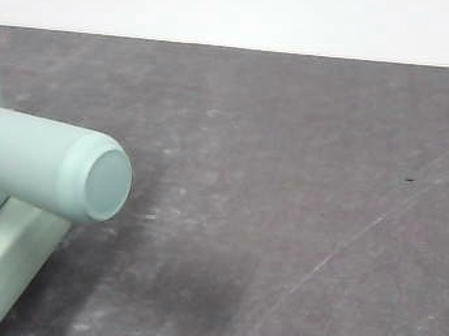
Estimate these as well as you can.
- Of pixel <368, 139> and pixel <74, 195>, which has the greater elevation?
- Pixel <74, 195> is higher.
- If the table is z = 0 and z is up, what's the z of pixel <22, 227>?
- Its height is 55 millimeters.
